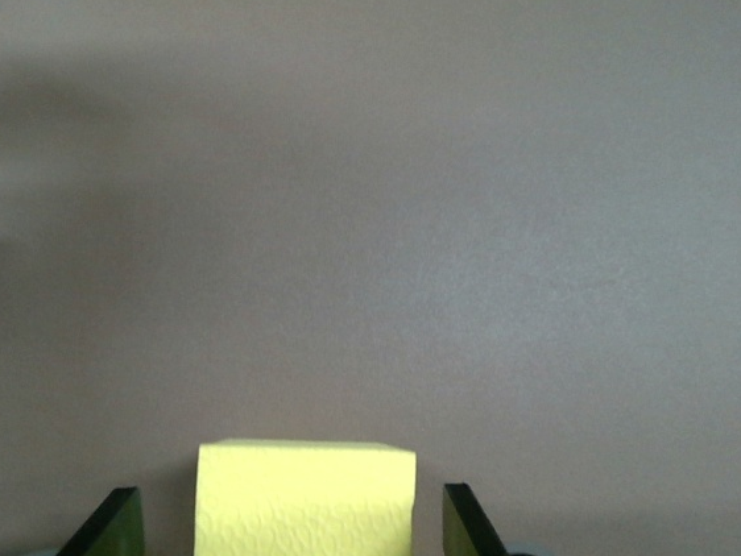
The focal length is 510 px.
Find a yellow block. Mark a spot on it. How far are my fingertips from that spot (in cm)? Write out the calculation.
Where the fingertips would meet: at (295, 492), depth: about 16.4 cm
Yellow block: at (303, 535), depth: about 13.6 cm
Forward = object depth - fingertip depth = 13.6 - 16.4 = -2.8 cm
Right of the fingertips: about 0.4 cm
Down from the fingertips: about 0.2 cm
Total distance = sqrt(forward^2 + right^2 + down^2) = sqrt((-2.8)^2 + 0.4^2 + 0.2^2) = 2.8 cm
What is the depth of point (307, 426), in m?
0.20
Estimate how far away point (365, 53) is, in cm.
24.2
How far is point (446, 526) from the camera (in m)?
0.14
